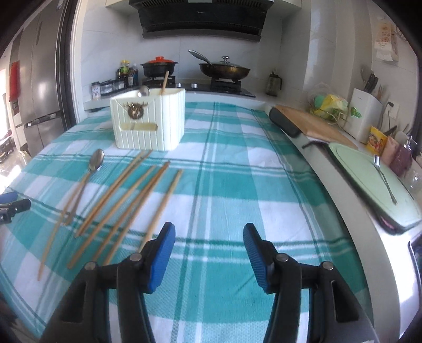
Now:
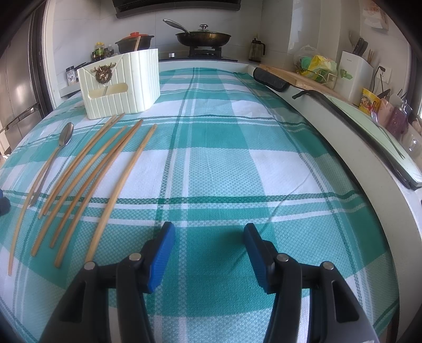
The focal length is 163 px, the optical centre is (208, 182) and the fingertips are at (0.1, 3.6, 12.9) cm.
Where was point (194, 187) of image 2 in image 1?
[214, 233]
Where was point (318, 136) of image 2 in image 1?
[320, 184]
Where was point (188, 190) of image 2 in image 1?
[209, 234]
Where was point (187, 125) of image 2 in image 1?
[209, 172]
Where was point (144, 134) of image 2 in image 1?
[173, 178]
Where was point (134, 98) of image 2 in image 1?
[163, 138]
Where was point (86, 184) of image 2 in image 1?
[123, 216]
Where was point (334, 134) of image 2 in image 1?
[333, 186]
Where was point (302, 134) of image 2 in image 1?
[305, 183]
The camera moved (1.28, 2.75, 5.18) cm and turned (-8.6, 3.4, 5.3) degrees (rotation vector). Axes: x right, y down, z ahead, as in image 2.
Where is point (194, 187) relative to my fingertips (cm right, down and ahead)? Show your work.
In image 1: (214, 233)
Lens distortion: too large to triangulate
Estimated depth ≈ 15.4 cm
Right of the camera = (x - centre x) × depth / focal length = (194 - 208) × 15.4 / 163 = -1.3 cm
Down from the camera = (y - centre y) × depth / focal length = (187 - 182) × 15.4 / 163 = 0.5 cm
From the fingertips = (right, down, depth) - fingertips = (-1.3, 0.5, 15.4) - (0.1, 3.6, 12.9) = (-1.4, -3.1, 2.5) cm
Would the fingertips close on that exact spot? no
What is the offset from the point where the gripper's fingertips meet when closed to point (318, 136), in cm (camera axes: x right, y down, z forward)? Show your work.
In image 1: (320, 184)
Lens distortion: too large to triangulate
Estimated depth ≈ 24.0 cm
Right of the camera ≈ 20.3 cm
Down from the camera ≈ -8.6 cm
From the fingertips = (right, down, depth) - fingertips = (20.3, -8.6, 24.0) - (0.1, 3.6, 12.9) = (20.2, -12.2, 11.1) cm
Would the fingertips close on that exact spot? no
